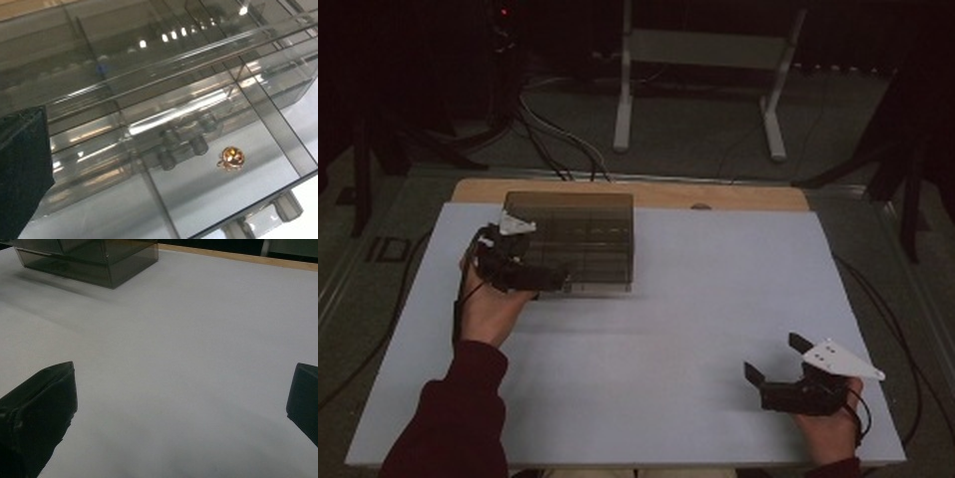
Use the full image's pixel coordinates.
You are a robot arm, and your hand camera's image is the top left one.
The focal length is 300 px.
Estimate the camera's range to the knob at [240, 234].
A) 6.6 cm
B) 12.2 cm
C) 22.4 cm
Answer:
B)
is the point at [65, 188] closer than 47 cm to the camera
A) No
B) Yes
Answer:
B)
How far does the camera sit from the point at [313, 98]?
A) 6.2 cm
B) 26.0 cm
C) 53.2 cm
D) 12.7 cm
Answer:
B)
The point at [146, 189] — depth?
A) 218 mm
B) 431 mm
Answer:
A)
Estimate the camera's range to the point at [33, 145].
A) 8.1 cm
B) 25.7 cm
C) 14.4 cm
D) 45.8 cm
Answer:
A)
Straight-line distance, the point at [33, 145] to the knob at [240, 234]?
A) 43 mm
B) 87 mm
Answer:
B)
